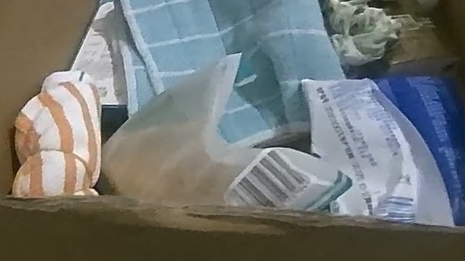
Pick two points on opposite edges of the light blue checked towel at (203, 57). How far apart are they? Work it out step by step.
Physical size ≈ 12.0 cm
Opposite edges: (126, 82), (322, 19)
Apparent size = √((322 − 126)² + (82 − 19)²) = 206 px
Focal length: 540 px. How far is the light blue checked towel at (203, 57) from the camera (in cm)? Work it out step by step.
Distance from the camera = focal length × physical size / apparent size = 540 × 12.0 / 206 = 31.5 cm
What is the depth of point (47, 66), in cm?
30.2
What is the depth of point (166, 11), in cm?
32.4
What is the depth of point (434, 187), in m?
0.225
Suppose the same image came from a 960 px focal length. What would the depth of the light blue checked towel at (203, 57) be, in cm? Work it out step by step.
Distance from the camera = focal length × physical size / apparent size = 960 × 12.0 / 206 = 55.9 cm
